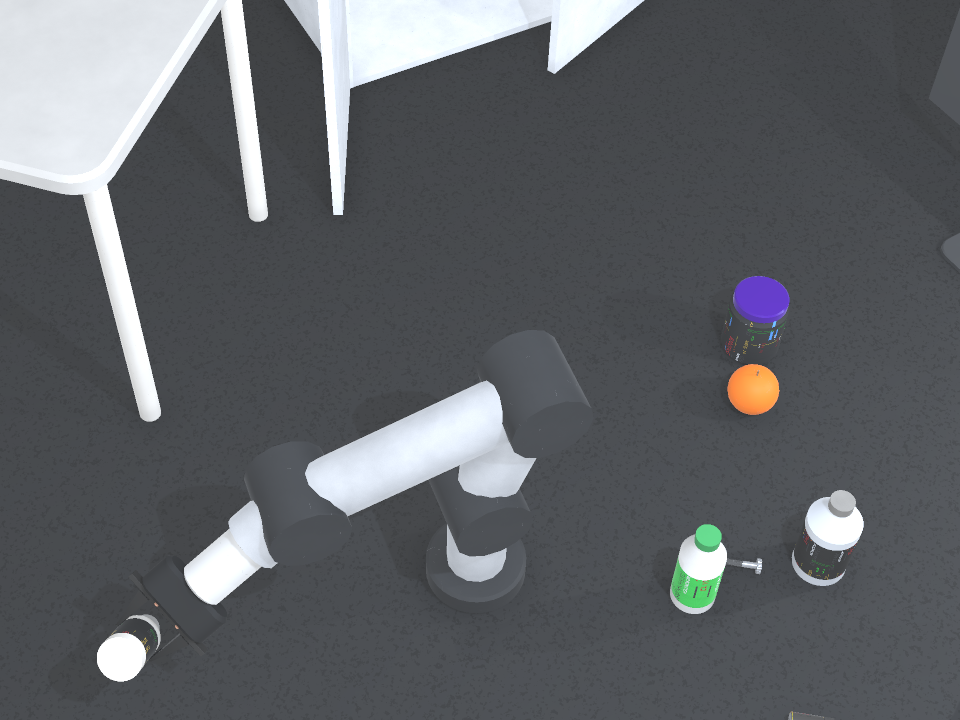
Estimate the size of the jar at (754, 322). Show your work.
True span ≈ 12.2 cm
Endpoints: (745, 363), (766, 277)
Apparent span = √((766 − 745)² + (363 − 277)²) = 89 px
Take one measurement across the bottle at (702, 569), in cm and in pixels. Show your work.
True span ≈ 5.3 cm
Endpoints: (677, 562), (721, 575)
Apparent span = √((721 − 677)² + (575 − 562)²) = 46 px
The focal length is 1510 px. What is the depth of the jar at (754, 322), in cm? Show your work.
Distance from the camera = focal length × true span / apparent span = 1510 × 12.2 / 89 = 207.0 cm
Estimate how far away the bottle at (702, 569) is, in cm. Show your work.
Distance from the camera = focal length × true span / apparent span = 1510 × 5.3 / 46 = 174.0 cm
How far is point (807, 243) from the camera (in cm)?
221.9
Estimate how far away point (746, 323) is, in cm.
201.0
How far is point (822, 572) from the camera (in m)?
1.839
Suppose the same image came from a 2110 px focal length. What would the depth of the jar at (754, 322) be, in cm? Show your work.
Distance from the camera = focal length × true span / apparent span = 2110 × 12.2 / 89 = 289.2 cm
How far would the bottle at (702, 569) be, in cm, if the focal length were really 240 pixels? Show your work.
Distance from the camera = focal length × true span / apparent span = 240 × 5.3 / 46 = 27.7 cm
